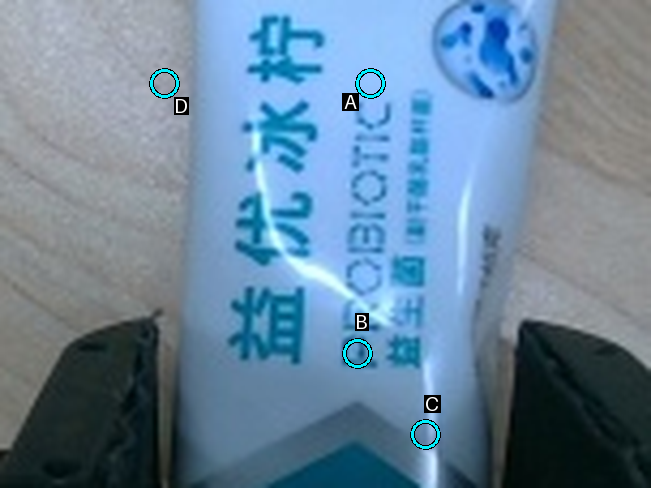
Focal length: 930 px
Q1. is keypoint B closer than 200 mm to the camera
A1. Yep

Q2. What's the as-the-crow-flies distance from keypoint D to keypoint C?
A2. 55 mm

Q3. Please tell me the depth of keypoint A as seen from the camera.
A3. 101 mm

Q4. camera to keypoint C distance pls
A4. 92 mm

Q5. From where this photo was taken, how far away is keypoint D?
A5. 117 mm

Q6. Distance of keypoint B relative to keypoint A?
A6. 29 mm

